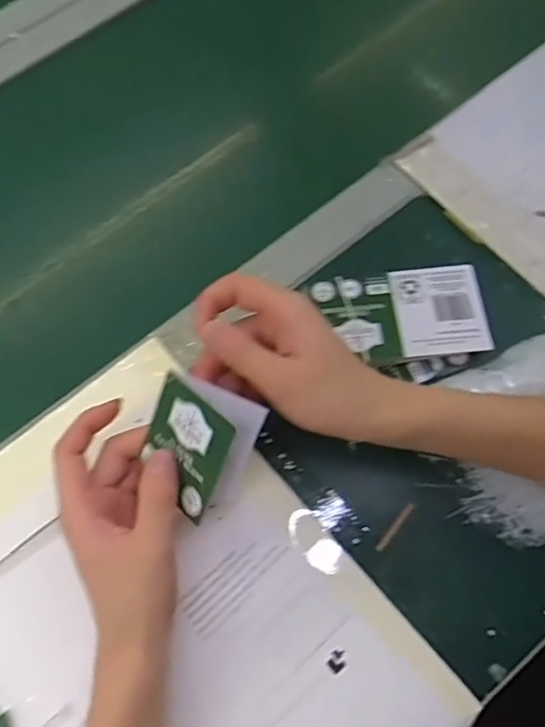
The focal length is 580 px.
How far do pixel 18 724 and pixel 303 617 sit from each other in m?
0.19

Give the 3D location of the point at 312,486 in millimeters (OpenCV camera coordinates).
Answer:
(28, 86, 407)

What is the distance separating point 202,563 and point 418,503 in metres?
0.15

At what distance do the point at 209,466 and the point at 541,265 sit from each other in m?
0.32

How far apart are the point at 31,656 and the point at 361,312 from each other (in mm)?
326

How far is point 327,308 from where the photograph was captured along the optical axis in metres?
0.43

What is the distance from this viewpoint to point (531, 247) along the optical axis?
462 mm

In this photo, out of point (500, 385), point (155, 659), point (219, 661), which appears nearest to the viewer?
point (155, 659)

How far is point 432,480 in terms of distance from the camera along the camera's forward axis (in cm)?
40.2

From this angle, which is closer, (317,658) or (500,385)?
(317,658)

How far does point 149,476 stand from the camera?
12.92 inches

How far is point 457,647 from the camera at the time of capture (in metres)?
0.37

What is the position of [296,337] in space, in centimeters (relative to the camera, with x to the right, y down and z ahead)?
(1.4, -1.6, 34.5)

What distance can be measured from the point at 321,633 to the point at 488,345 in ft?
0.75

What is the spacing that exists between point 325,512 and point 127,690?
16.3 centimetres

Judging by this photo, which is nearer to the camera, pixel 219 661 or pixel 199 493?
pixel 199 493

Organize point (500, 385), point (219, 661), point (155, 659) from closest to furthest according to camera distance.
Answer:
point (155, 659) < point (219, 661) < point (500, 385)

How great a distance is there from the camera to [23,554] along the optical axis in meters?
0.40

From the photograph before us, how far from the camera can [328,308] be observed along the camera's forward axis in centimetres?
43.3

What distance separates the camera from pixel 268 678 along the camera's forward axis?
364 mm

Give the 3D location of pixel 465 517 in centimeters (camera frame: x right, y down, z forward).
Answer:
(12.9, 10.3, 38.6)

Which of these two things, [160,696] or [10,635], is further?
[10,635]

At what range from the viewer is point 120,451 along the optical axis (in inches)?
14.36
